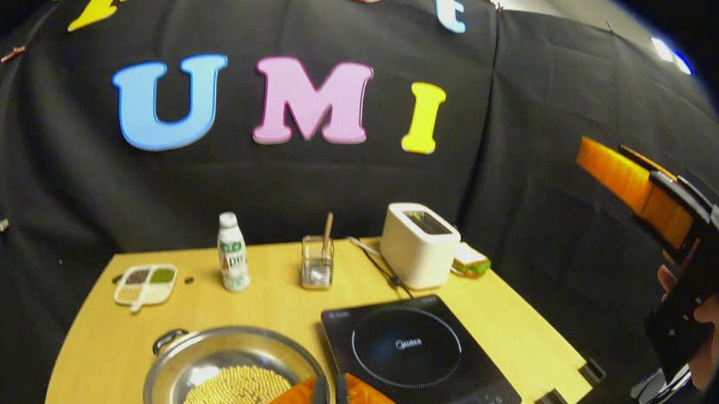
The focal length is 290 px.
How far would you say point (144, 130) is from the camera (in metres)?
0.603

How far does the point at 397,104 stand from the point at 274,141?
16.09 inches

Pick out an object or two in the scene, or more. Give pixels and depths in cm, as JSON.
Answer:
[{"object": "stick", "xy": [328, 229], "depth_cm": 69.6}]

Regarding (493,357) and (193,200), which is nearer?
(493,357)

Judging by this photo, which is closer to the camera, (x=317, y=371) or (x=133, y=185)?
(x=317, y=371)

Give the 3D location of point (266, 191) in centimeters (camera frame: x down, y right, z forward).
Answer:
(-4.1, -27.9, 81.7)

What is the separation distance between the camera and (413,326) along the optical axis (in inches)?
17.87

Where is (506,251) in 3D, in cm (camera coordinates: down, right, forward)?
(20.7, 63.2, 105.9)

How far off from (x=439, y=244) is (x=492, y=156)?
0.640 m

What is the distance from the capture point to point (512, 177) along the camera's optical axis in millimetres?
1024

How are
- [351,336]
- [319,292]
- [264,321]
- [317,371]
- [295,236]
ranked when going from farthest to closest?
[295,236] > [319,292] > [264,321] > [351,336] > [317,371]

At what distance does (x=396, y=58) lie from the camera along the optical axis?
79.6 cm

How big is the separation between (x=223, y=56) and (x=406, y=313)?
85.6cm

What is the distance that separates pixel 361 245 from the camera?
33.26 inches

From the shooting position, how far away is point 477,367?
35.8cm

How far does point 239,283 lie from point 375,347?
0.368 meters

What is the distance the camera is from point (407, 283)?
2.134ft

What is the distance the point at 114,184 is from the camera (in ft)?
1.977
